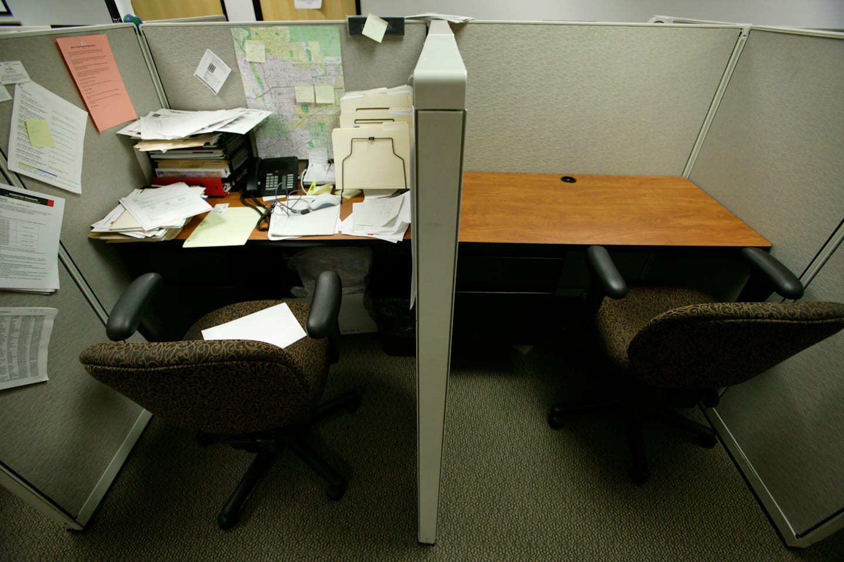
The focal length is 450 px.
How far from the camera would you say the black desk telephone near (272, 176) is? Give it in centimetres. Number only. 149.4
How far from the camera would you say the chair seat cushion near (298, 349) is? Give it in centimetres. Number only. 119.1
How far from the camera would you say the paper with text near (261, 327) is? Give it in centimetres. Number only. 124.5
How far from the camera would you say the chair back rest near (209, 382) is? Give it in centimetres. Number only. 79.6
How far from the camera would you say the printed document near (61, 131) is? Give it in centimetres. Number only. 113.3
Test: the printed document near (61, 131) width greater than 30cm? No.
